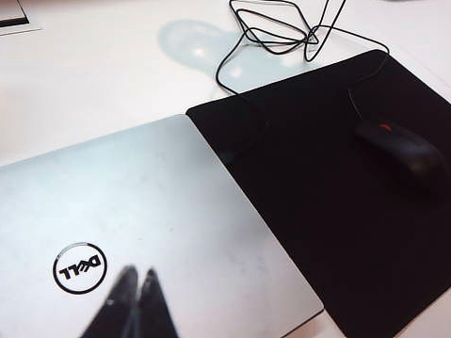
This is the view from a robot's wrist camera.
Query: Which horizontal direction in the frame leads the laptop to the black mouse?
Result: Right
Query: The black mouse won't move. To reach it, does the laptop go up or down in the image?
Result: Up
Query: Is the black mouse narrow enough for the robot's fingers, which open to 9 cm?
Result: Yes
